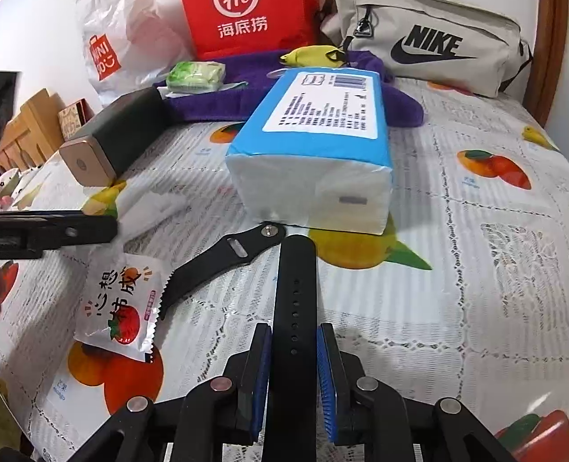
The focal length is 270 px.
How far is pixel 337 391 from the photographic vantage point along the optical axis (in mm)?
71

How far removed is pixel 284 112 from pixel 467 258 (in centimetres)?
14.6

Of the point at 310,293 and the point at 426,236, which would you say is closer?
the point at 310,293

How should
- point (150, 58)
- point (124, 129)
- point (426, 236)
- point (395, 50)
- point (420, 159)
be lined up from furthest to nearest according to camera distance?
point (150, 58) → point (395, 50) → point (124, 129) → point (420, 159) → point (426, 236)

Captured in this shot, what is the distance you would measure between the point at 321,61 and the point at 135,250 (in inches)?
10.59

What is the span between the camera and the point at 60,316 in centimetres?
15.1

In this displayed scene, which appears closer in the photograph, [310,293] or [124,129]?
[310,293]

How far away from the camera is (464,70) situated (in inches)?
12.41

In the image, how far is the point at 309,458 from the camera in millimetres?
77

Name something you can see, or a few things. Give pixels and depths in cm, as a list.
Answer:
- blue tissue pack (315, 146): 13.5 cm

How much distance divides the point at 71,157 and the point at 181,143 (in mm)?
135

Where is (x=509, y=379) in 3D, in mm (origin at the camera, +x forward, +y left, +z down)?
(89, -116, 72)

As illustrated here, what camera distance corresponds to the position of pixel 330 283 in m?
0.144

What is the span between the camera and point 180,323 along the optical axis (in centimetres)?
13.9

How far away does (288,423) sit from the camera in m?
0.089

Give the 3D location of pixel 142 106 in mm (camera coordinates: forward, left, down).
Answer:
(265, 165, -149)

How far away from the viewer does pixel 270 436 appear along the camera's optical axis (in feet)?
0.278

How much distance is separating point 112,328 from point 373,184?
0.556 ft
